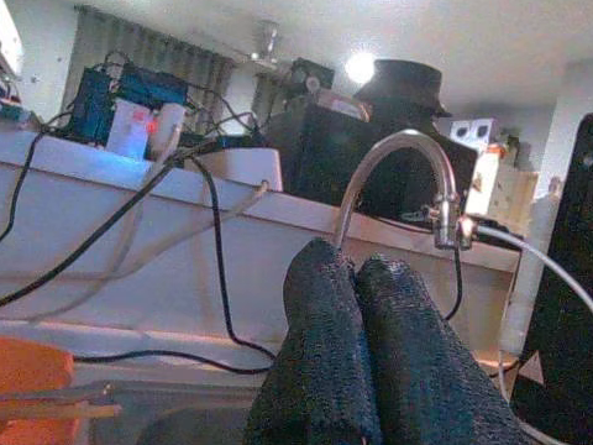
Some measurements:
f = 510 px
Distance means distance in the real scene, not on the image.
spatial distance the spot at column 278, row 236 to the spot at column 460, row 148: 34.9 centimeters
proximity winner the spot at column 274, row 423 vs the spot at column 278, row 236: the spot at column 274, row 423
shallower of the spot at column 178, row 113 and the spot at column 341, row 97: the spot at column 178, row 113
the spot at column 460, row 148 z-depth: 79.8 centimeters
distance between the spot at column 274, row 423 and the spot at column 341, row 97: 76.2 centimeters
